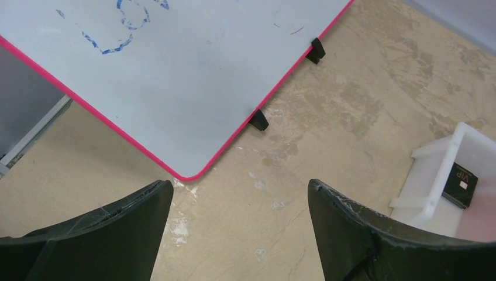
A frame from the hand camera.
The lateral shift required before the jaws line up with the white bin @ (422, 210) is 21.2 centimeters to the right.
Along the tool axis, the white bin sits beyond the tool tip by 5.9 centimeters.
